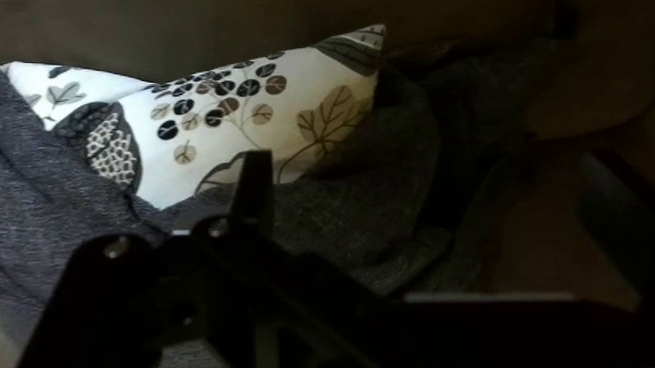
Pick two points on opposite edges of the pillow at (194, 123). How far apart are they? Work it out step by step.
Physical span: about 30.7 cm
Endpoints: (63, 137), (371, 106)
Apparent span = sqrt((371 - 63)^2 + (137 - 106)^2) = 310 px
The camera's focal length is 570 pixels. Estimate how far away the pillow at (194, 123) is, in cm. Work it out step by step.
Depth = focal length * physical span / apparent span = 570 * 30.7 / 310 = 56.4 cm
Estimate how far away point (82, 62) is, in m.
0.630
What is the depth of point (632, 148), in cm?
67.9
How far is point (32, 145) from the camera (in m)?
0.556
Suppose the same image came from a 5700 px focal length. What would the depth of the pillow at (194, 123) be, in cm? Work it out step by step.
Depth = focal length * physical span / apparent span = 5700 * 30.7 / 310 = 564.5 cm
